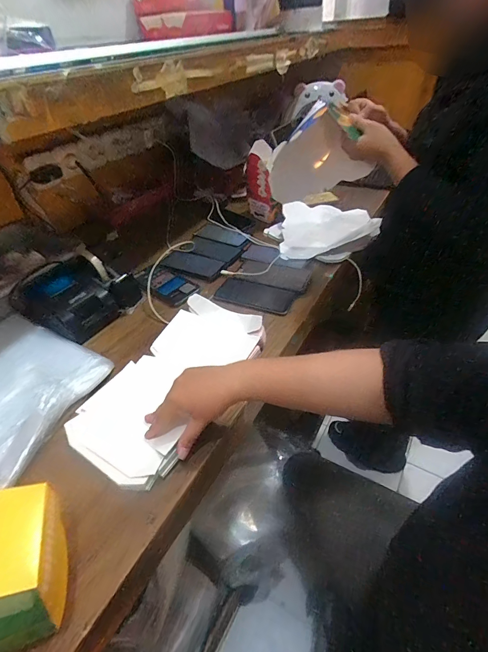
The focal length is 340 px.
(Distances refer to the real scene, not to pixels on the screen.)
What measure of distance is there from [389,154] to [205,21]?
83.9cm

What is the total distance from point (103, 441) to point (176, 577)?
0.501 metres

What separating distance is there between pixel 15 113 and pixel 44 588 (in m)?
0.902

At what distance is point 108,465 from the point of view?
44.5 cm

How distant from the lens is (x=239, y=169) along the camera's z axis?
3.057 feet

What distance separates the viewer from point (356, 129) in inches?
23.70

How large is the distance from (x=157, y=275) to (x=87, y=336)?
20.5 centimetres

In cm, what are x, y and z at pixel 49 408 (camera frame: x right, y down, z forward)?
(-29.1, 12.3, 50.4)

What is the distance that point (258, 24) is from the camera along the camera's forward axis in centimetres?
97.4

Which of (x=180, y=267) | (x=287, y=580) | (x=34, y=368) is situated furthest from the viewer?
(x=287, y=580)

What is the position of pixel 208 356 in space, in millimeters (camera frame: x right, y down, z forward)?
(-62, 53, 586)

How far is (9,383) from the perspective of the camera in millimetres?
575

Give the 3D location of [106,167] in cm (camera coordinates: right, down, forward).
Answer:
(-36.2, -41.6, 88.9)

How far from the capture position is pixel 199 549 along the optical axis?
0.804 m

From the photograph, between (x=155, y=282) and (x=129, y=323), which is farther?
(x=155, y=282)

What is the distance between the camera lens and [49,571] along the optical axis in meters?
0.302

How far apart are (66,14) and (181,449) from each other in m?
1.399

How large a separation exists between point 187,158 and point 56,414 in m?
0.775

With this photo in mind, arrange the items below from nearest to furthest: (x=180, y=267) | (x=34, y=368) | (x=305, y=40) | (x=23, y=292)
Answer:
(x=34, y=368), (x=23, y=292), (x=180, y=267), (x=305, y=40)

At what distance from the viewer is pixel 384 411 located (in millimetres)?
409

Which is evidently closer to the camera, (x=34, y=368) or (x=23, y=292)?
(x=34, y=368)

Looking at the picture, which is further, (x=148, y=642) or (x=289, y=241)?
(x=289, y=241)

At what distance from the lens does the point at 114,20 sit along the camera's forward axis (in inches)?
40.04
